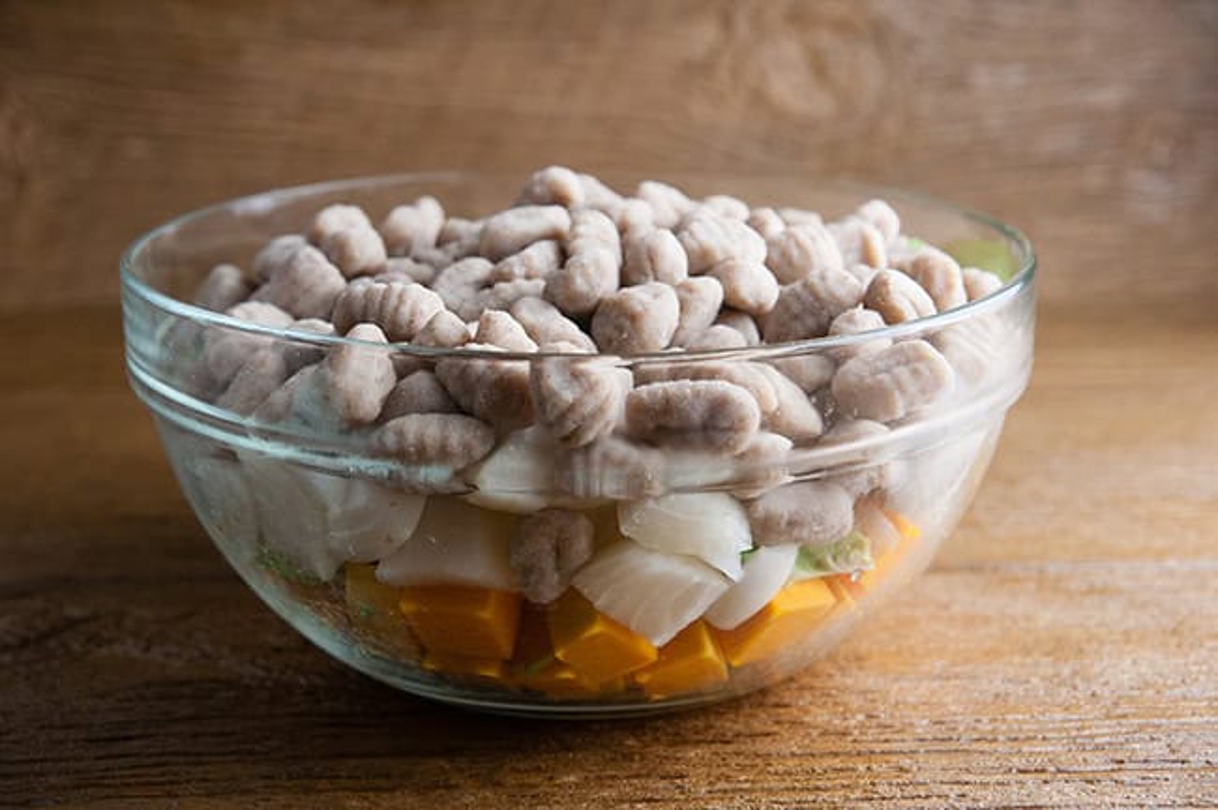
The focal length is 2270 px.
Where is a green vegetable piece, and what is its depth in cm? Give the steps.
Pixel: (834, 557)
Endpoints: (791, 574), (870, 548)
Apparent size = sqrt((870 - 791)^2 + (574 - 548)^2) = 83 px
Physical size: about 2.0 cm
Distance from the camera = focal length * physical size / apparent size = 2270 * 2.0 / 83 = 54.7 cm
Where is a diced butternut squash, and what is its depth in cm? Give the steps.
Pixel: (463, 619)
Endpoints: (400, 606), (516, 630)
Apparent size = sqrt((516 - 400)^2 + (630 - 606)^2) = 118 px
Physical size: about 2.8 cm
Distance from the camera = focal length * physical size / apparent size = 2270 * 2.8 / 118 = 53.9 cm
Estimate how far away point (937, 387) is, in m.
0.533
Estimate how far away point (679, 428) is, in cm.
50.9
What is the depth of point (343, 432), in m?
0.526
